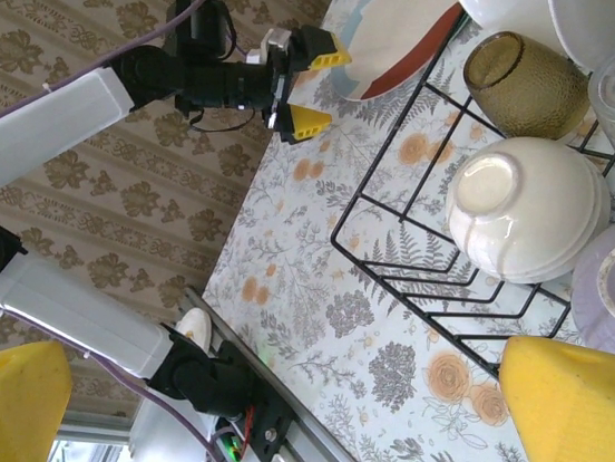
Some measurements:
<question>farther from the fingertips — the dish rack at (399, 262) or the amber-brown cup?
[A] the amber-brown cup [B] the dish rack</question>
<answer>B</answer>
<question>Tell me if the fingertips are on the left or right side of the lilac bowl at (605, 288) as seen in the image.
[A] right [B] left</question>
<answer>B</answer>
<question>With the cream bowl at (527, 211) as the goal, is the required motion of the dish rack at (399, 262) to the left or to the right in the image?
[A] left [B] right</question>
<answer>B</answer>
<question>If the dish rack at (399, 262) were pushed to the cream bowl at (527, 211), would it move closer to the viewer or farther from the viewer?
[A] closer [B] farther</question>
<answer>A</answer>
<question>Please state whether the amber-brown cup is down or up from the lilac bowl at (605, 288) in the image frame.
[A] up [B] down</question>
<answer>A</answer>
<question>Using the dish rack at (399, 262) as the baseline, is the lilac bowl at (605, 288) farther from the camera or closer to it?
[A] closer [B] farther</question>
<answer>A</answer>
